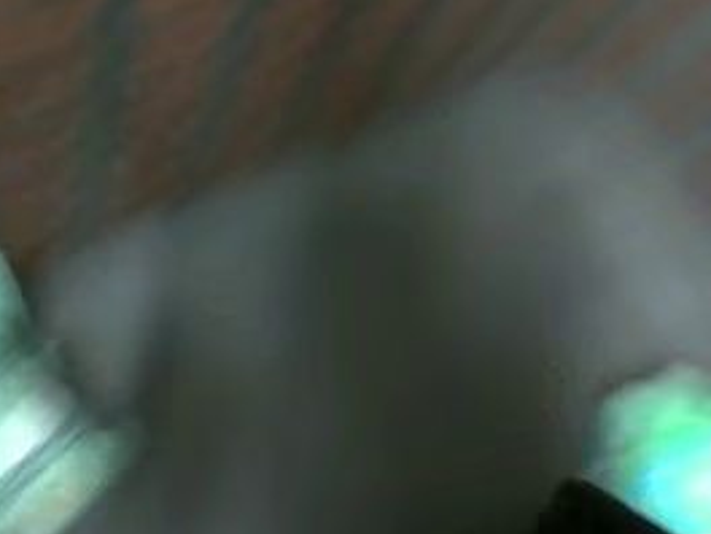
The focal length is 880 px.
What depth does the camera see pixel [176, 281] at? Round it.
Roughly 11 inches.
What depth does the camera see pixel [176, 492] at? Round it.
Roughly 10 inches.
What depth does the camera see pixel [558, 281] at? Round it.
Roughly 13 inches.
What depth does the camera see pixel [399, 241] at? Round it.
Roughly 12 inches.
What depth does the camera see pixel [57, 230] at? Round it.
Roughly 10 inches.
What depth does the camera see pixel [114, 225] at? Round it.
Roughly 11 inches.
